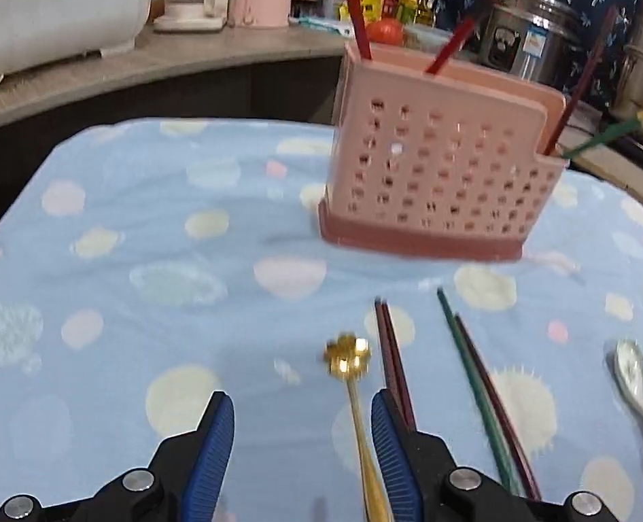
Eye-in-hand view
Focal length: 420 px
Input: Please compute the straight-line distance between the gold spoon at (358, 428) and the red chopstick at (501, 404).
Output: roughly 3.7 in
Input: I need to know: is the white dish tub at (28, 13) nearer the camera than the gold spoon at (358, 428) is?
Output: nope
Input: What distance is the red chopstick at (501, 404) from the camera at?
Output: roughly 9.1 in
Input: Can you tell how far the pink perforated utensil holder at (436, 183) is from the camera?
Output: roughly 11.5 in
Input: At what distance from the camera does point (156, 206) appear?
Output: roughly 13.1 in
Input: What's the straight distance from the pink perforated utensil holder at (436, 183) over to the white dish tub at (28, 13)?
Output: roughly 22.1 in
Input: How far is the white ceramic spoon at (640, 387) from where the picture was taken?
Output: roughly 9.7 in
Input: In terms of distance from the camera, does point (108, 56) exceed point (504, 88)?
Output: yep
